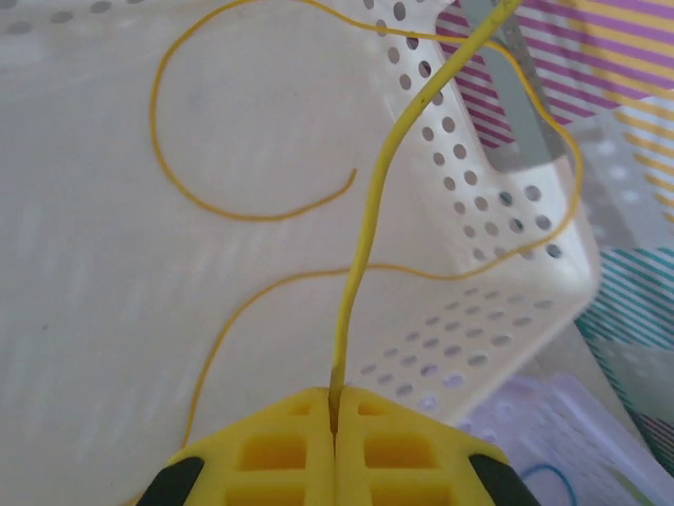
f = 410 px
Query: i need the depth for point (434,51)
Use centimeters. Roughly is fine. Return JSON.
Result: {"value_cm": 22}
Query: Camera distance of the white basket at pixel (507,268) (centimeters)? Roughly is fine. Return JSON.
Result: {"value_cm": 21}
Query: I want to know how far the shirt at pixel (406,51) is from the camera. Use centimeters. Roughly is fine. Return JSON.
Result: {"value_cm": null}
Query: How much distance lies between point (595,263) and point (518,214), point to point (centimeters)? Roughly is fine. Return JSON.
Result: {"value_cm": 4}
